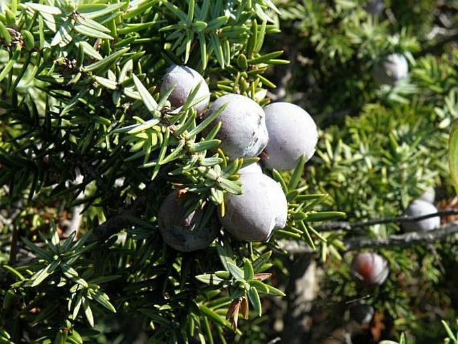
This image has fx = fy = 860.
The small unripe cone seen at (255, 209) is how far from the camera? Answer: approximately 173 mm
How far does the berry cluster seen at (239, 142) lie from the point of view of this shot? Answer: approximately 175 mm
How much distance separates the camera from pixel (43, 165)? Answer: approximately 212 mm
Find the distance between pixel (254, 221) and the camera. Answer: approximately 173 mm
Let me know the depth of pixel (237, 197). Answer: approximately 175 mm
